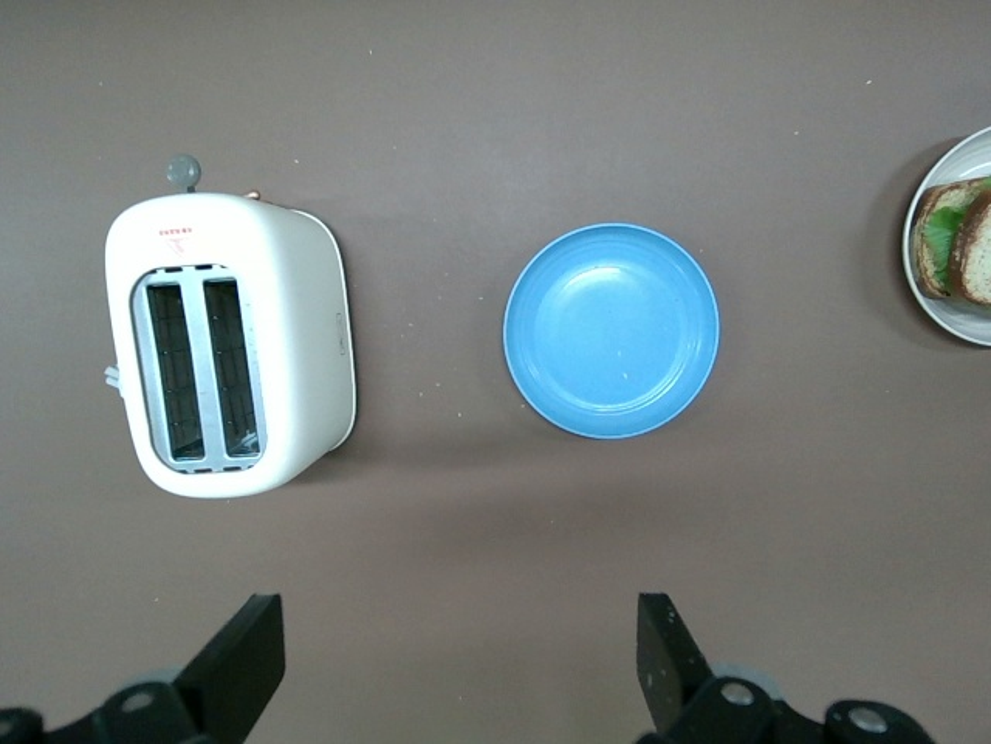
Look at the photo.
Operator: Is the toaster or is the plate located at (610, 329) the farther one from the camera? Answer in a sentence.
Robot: Given the toaster and the plate located at (610, 329), the farther one from the lens is the plate.
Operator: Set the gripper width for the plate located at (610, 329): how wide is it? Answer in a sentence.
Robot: The real-world width of the plate located at (610, 329) is close to 19.8 cm.
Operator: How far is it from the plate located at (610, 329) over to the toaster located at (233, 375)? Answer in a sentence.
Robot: The plate located at (610, 329) and the toaster located at (233, 375) sit about 33.2 cm from each other.
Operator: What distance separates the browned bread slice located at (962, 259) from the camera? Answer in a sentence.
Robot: From where the picture was taken, the browned bread slice located at (962, 259) is about 50.4 cm away.
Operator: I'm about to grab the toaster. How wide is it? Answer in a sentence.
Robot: For the toaster, the width is 18.3 cm.
